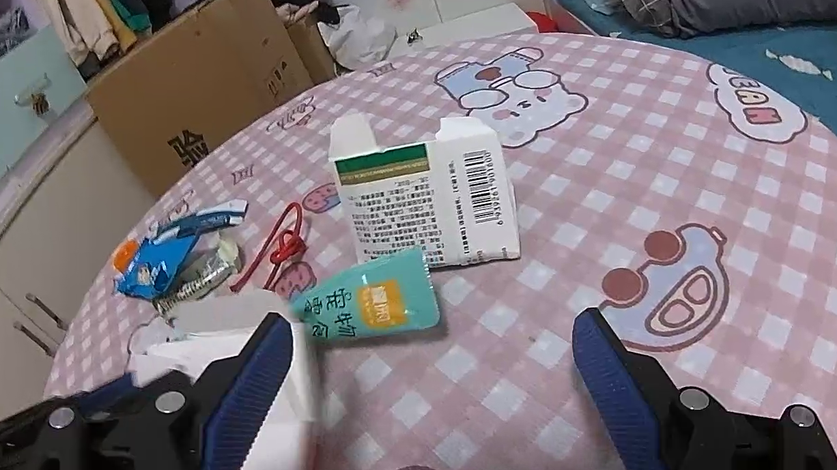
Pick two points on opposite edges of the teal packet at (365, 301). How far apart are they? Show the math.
Real size ~ 2.8 cm
Edge pixels: (356, 266), (375, 335)
Apparent size = sqrt((375 - 356)**2 + (335 - 266)**2) = 72 px
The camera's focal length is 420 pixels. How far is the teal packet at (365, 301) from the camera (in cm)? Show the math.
Depth = focal length * real size / apparent size = 420 * 2.8 / 72 = 16.3 cm
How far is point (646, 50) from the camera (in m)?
0.265
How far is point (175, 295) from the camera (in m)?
0.227
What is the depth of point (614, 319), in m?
0.140
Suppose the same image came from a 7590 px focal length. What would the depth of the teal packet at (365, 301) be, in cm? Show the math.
Depth = focal length * real size / apparent size = 7590 * 2.8 / 72 = 295.2 cm
